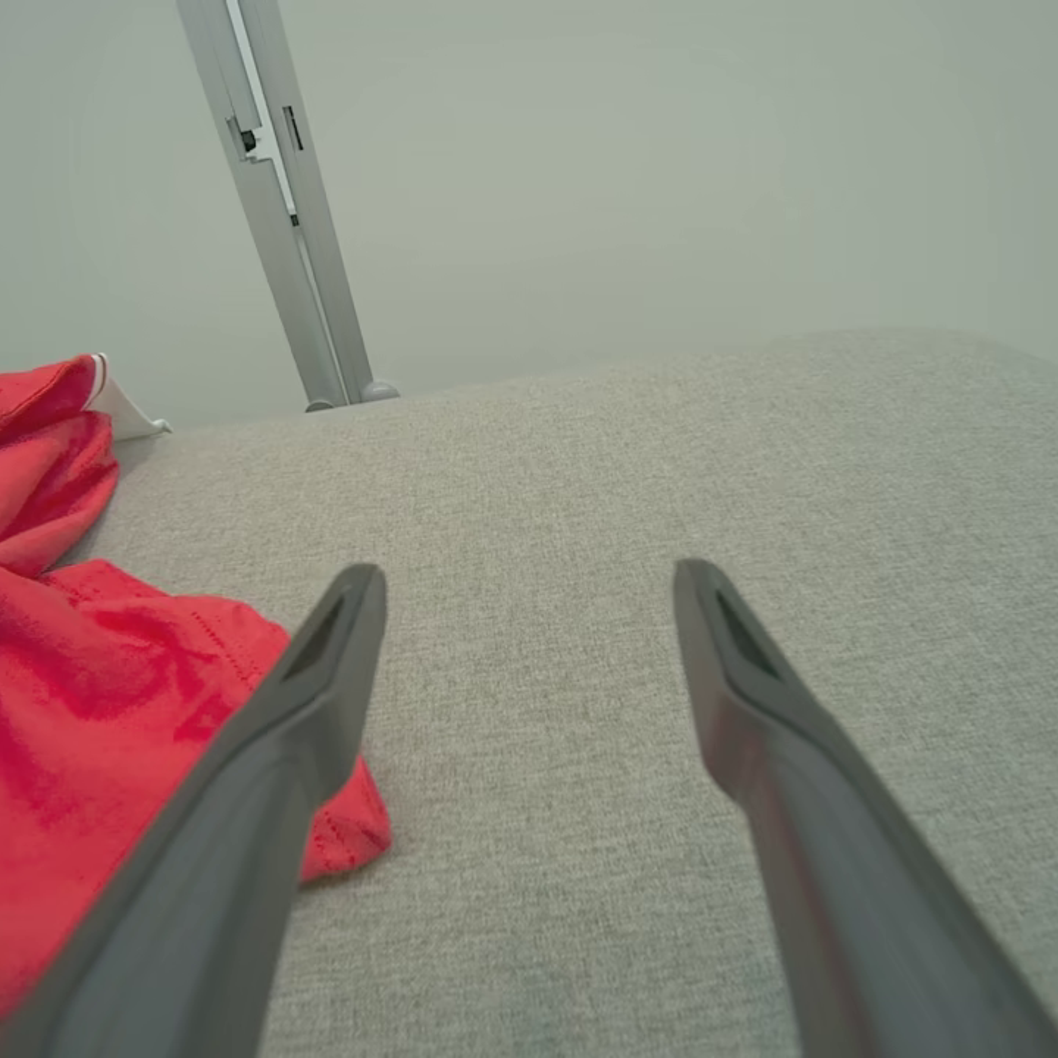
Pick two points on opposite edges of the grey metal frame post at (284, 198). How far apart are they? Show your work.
Real size ≈ 7.3 cm
Opposite edges: (245, 211), (322, 187)
Size in pixels = √((322 - 245)² + (211 - 187)²) = 81 px
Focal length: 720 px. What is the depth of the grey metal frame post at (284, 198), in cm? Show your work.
Depth = focal length · real size / size in pixels = 720 · 7.3 / 81 = 64.9 cm
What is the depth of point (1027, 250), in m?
0.722
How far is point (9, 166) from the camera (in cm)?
61.0
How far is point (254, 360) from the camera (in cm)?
72.7
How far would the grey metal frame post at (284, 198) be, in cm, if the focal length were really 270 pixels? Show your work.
Depth = focal length · real size / size in pixels = 270 · 7.3 / 81 = 24.3 cm
